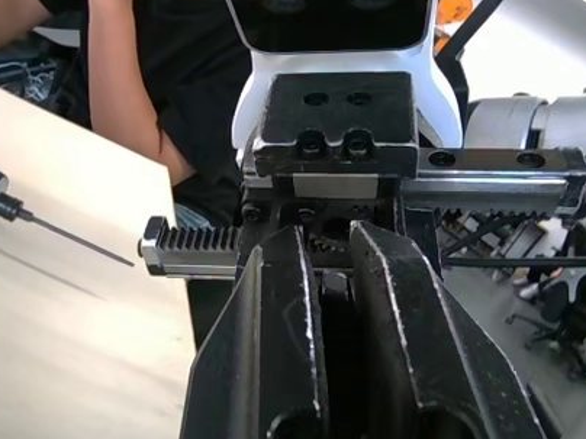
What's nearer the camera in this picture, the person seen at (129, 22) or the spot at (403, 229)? the spot at (403, 229)
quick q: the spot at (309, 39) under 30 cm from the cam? yep
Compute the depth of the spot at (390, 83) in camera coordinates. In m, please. 0.134 m
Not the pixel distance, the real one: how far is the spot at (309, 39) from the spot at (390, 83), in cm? 2.2 cm
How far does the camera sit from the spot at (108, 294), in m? 0.375 m
